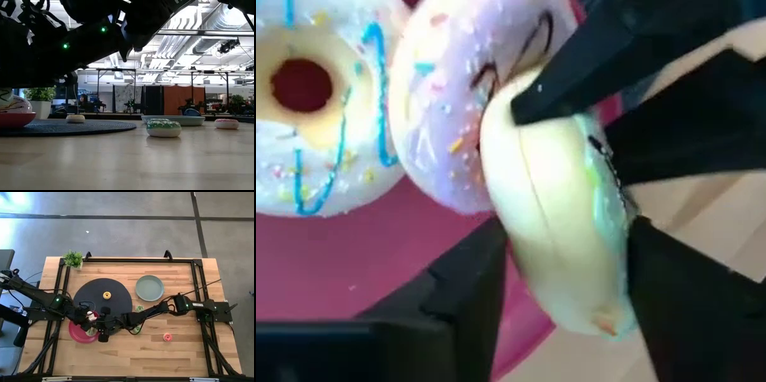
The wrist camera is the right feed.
Input: Can you tell me how I should move the hand, sideways, vertically and forward or back, to get to the white donut near (259, 88)?
Output: Move the gripper 8.7 cm to the left, 3.8 cm up and 1.8 cm forward.
Input: Sideways move to line up with the pink donut near (447, 76), please.
Output: That's 3.1 cm to the left.
